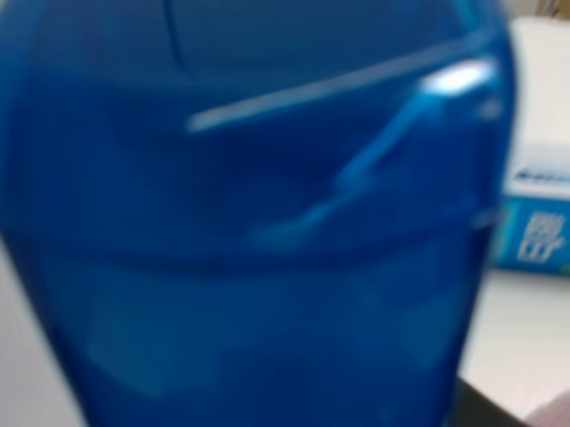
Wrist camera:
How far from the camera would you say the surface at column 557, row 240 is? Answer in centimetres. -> Approx. 27.9 centimetres.
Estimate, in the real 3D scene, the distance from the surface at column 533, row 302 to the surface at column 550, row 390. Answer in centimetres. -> Approx. 4.9 centimetres.
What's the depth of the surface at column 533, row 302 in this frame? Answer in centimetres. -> Approx. 27.7 centimetres.
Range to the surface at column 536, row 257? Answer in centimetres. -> Approx. 28.7 centimetres.
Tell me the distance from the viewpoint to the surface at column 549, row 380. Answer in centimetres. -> Approx. 24.5 centimetres.
